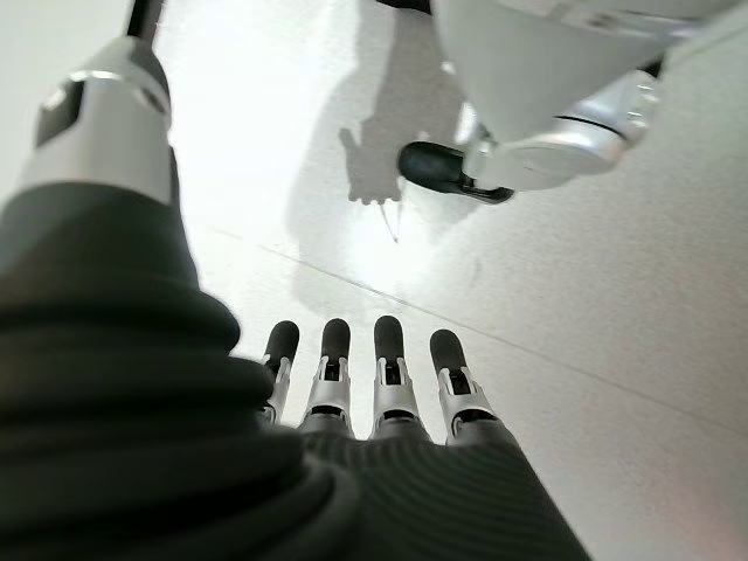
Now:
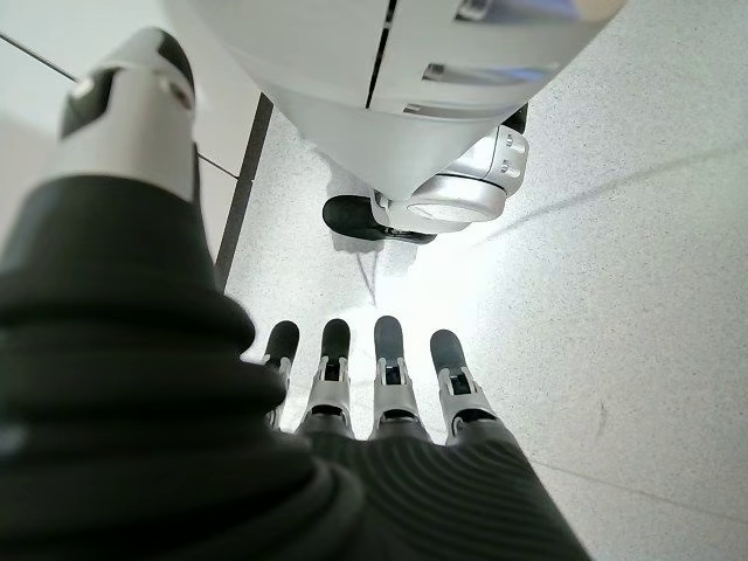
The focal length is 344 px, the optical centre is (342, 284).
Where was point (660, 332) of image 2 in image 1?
[567, 199]
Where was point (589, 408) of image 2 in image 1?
[489, 267]
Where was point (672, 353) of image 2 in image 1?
[575, 220]
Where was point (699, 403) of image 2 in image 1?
[592, 270]
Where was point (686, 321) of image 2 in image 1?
[594, 190]
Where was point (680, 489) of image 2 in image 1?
[562, 345]
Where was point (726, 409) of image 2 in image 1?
[618, 278]
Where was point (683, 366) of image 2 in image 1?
[583, 233]
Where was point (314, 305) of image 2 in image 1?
[239, 154]
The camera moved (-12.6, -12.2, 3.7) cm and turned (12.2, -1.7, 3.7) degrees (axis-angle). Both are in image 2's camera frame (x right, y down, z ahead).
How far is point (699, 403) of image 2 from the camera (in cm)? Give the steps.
Match in image 1: (592, 270)
Lens distortion: too large to triangulate
Depth ~ 54.8 cm
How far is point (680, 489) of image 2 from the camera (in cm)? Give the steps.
Match in image 1: (562, 345)
Lens distortion: too large to triangulate
Depth ~ 54.9 cm
